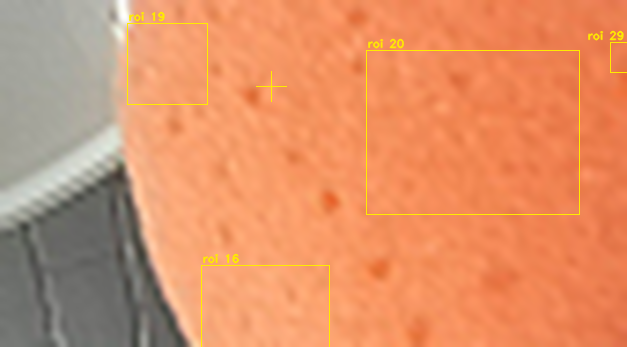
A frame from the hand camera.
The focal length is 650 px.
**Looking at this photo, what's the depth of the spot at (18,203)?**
~32.2 centimetres

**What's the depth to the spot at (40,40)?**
~31.8 centimetres

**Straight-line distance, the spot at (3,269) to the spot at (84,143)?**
~36.4 centimetres

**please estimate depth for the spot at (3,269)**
~63.5 centimetres

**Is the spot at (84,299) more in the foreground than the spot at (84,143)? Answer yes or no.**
no

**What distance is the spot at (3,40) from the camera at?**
~31.4 centimetres

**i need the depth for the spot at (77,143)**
~33.0 centimetres

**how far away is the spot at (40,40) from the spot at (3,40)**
~1.4 centimetres

